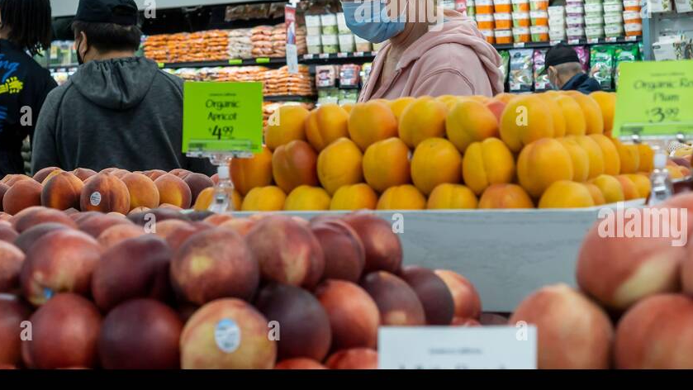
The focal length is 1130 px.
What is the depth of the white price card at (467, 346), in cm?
99.2
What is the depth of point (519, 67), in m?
7.777
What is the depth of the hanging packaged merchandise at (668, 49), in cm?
677.7
